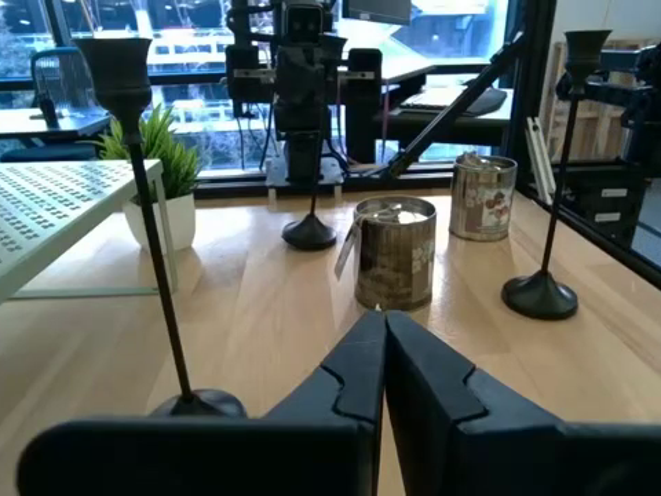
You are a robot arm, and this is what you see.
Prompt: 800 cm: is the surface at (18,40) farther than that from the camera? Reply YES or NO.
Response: NO

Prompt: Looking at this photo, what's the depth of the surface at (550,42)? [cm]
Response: 66.9

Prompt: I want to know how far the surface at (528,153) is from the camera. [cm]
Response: 73.4

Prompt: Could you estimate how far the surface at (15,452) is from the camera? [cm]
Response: 28.4

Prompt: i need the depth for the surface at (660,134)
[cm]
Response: 75.5

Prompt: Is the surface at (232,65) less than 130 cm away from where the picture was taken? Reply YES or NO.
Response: YES

